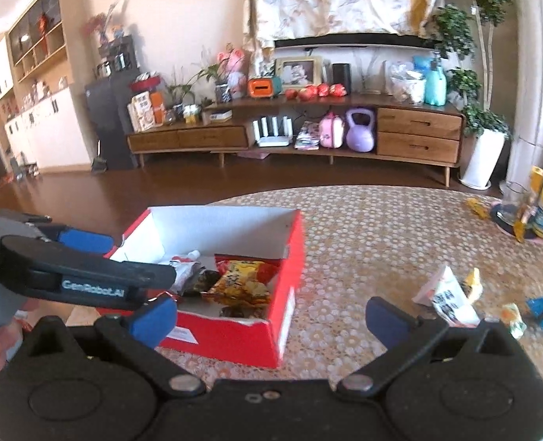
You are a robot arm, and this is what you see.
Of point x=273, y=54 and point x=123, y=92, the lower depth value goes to point x=273, y=54.
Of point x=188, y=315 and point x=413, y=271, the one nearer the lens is point x=188, y=315.
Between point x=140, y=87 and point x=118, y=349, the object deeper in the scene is point x=140, y=87.
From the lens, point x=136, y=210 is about 1.82 metres away.
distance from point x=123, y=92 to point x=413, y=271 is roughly 2.56 metres
